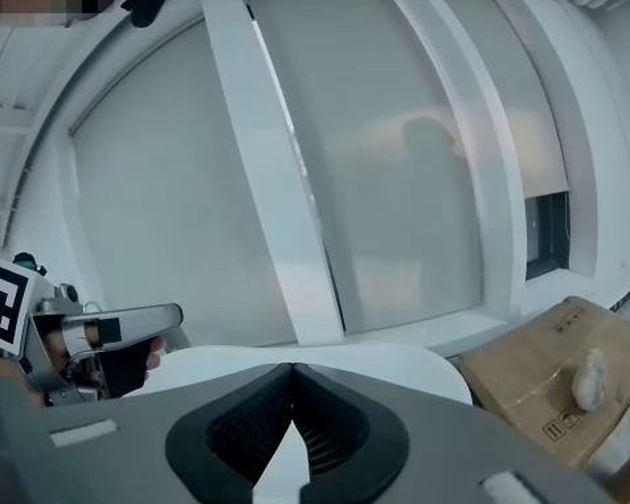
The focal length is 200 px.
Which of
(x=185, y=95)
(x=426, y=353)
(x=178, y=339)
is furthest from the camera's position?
(x=178, y=339)

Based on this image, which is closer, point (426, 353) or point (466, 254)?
point (426, 353)

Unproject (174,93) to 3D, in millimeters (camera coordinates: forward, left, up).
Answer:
(842, 812, 970)

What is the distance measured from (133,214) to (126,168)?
0.33 meters

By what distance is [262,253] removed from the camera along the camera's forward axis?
1.00 m

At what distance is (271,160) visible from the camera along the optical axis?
29.82 inches

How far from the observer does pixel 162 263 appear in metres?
1.05

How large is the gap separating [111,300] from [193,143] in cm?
145.3

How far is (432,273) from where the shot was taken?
0.99m

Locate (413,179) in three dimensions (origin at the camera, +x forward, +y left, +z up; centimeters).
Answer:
(91.2, -48.5, 35.5)

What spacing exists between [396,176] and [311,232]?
1.670ft

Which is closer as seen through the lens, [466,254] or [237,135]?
[237,135]

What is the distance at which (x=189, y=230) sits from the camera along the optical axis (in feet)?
3.27

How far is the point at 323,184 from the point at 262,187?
30.3 cm

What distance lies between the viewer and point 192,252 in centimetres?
102.0

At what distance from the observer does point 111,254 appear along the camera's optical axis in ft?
3.48

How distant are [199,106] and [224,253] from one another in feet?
2.78

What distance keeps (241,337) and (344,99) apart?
1433 millimetres

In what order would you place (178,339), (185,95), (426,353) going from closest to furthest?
(426,353)
(185,95)
(178,339)

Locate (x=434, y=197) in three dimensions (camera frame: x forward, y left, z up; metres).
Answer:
(0.923, -0.602, 0.272)

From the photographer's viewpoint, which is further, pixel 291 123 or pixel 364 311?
pixel 364 311

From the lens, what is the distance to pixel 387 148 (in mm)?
891

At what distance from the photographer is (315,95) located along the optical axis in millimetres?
850
